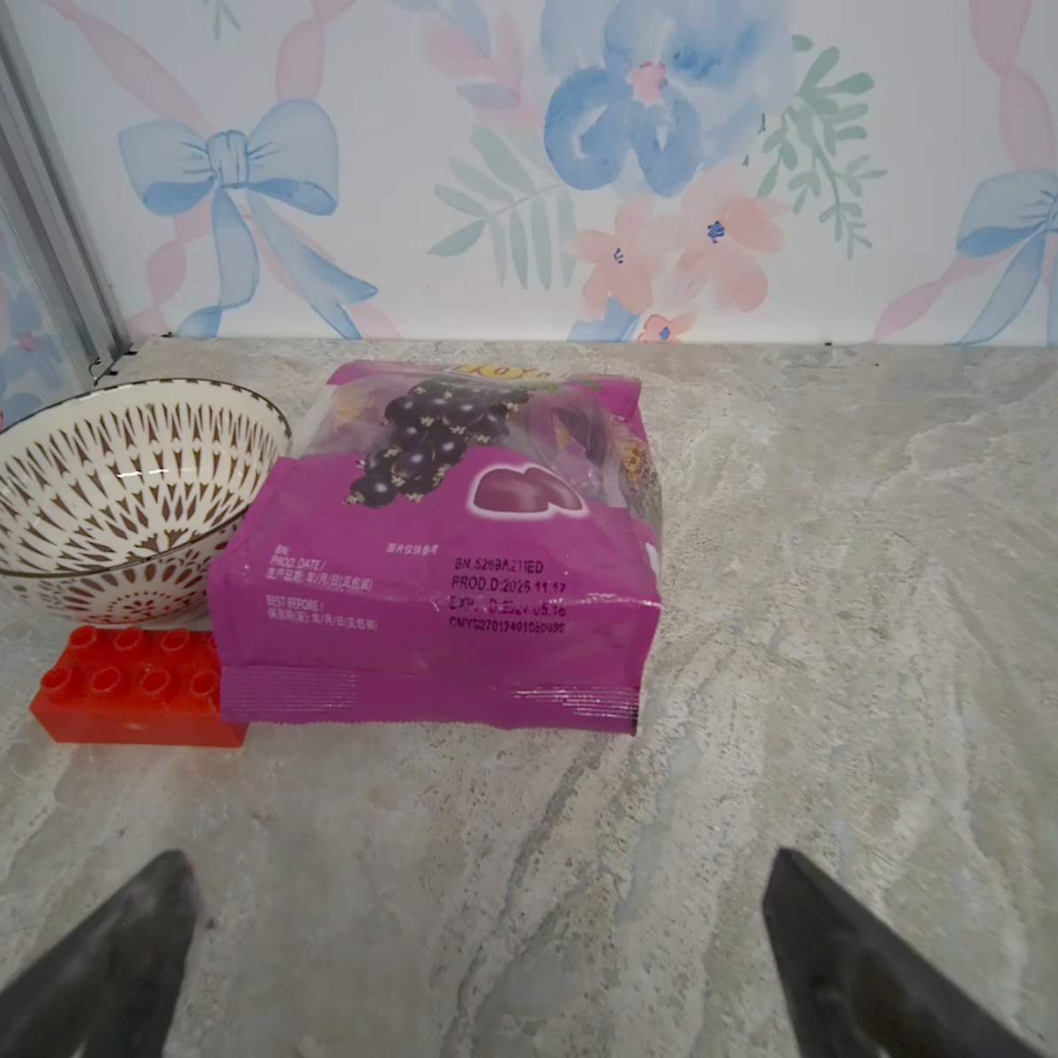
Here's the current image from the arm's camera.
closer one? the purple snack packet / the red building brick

The purple snack packet is the nearer one.

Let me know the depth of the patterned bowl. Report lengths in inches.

Maybe 9.9 inches.

